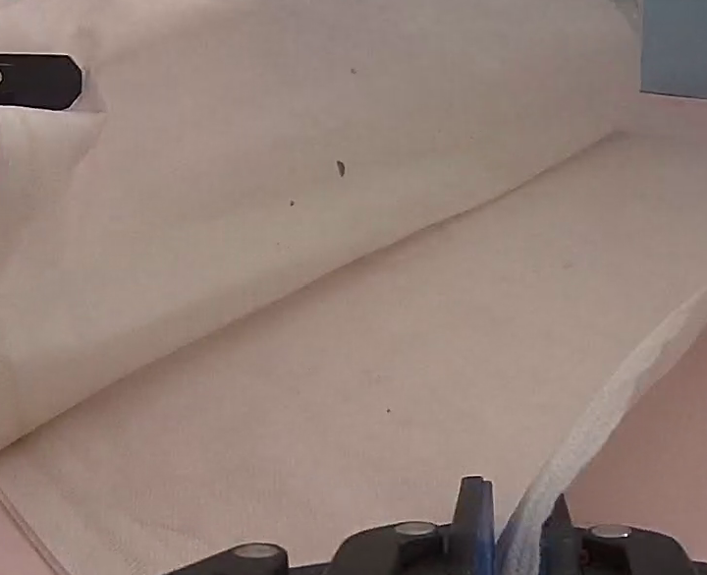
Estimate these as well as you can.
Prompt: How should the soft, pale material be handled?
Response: Pinch it firmly by the edge and move it slowly so it doesn't slip or bunch up.

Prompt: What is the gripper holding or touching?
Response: The edge of the pale fabric

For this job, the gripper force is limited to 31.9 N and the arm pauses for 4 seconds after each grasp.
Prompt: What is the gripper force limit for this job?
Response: 31.9 N

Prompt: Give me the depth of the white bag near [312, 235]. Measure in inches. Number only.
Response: 9.8

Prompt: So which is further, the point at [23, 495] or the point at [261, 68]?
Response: point at [261, 68]

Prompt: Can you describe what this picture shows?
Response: A dark gripper is at the edge of a large piece of pale fabric that looks like an open bag, with a black object at the left and a blue surface in the top right corner.

